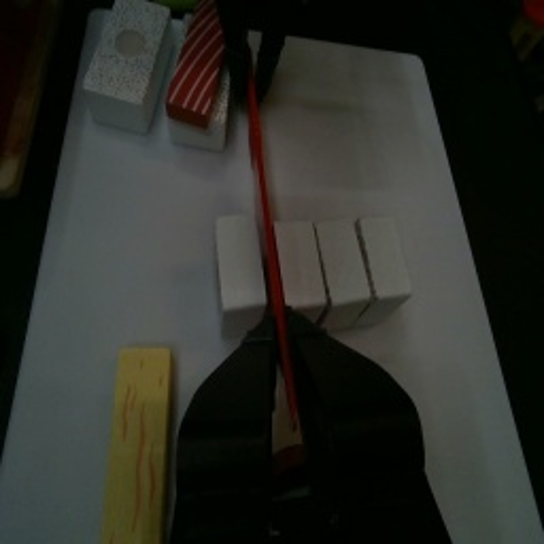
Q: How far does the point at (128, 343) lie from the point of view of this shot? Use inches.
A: It's 6.2 inches away.
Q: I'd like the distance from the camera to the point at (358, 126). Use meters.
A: The point at (358, 126) sits about 0.211 meters away.
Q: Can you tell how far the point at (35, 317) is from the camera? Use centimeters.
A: Roughly 15.4 centimeters from the viewpoint.
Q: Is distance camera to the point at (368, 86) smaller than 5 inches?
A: Nope.
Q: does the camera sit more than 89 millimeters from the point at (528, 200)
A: Yep.
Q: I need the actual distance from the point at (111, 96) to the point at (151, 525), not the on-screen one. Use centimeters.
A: About 15.8 centimeters apart.
